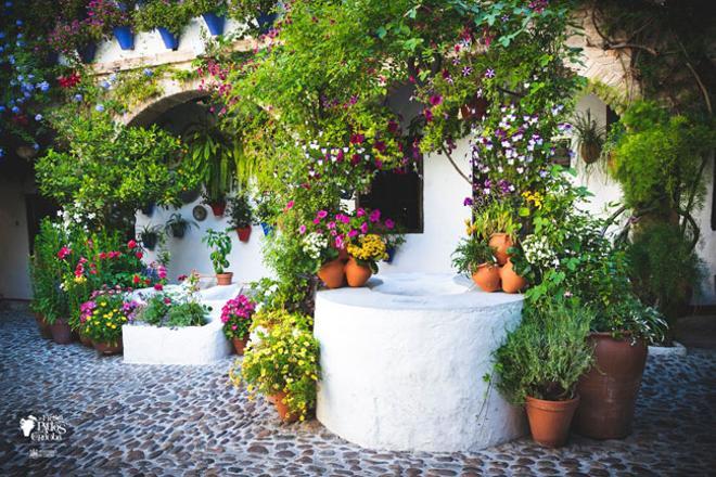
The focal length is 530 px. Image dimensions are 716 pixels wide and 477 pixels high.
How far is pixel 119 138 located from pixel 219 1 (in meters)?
2.31

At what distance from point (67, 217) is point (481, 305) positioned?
20.1 ft

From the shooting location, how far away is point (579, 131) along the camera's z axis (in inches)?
260

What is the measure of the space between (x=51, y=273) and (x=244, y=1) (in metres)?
4.33

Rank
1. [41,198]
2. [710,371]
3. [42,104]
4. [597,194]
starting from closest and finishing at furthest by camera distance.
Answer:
1. [710,371]
2. [597,194]
3. [42,104]
4. [41,198]

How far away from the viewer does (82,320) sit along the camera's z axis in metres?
6.25

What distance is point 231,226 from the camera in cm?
833

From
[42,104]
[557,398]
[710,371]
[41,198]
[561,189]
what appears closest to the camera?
[557,398]

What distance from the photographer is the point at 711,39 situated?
18.1 ft

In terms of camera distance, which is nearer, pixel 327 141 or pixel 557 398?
pixel 557 398

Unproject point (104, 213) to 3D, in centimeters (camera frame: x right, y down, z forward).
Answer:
(-352, -35, 742)

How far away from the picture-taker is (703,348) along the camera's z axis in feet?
18.7

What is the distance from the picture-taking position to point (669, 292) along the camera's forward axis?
5277 mm

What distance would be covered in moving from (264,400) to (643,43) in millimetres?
5265

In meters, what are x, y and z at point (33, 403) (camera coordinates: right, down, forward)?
(-2.85, 1.45, 4.68)

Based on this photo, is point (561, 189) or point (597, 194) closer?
point (561, 189)

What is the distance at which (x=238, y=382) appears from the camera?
4047 millimetres

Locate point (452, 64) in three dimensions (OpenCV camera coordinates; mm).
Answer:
(745, -1367, 4188)

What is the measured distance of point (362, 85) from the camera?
14.0 ft

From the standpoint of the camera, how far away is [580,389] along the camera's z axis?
3.64 metres

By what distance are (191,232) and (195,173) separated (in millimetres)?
1447

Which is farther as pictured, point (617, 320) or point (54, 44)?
point (54, 44)

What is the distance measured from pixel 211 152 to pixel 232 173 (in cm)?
46
